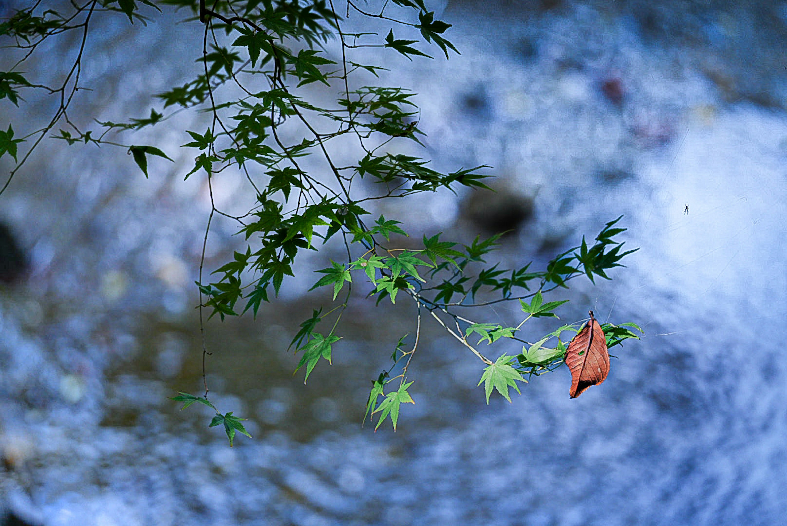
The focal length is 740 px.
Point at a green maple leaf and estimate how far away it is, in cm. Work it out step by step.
Position in the image: (500, 377)
Edges: (486, 402), (513, 357)
Size in the image = sqrt((513 - 486)^2 + (402 - 357)^2) = 52 px
True size: about 5.0 cm
Distance from the camera = focal length * true size / size in the image = 740 * 5.0 / 52 = 71.2 cm
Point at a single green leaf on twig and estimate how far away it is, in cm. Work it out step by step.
Position in the image: (375, 394)
Edges: (364, 421), (384, 372)
Size in the image = sqrt((384 - 364)^2 + (421 - 372)^2) = 53 px
True size: about 5.3 cm
Distance from the camera = focal length * true size / size in the image = 740 * 5.3 / 53 = 74.0 cm
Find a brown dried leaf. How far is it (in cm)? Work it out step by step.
Position in the image: (587, 357)
Edges: (581, 394), (592, 311)
Size in the image = sqrt((592 - 581)^2 + (394 - 311)^2) = 84 px
True size: about 7.2 cm
Distance from the camera = focal length * true size / size in the image = 740 * 7.2 / 84 = 63.4 cm
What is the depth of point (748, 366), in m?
1.083
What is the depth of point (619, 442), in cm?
107.2
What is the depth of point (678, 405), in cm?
109.2
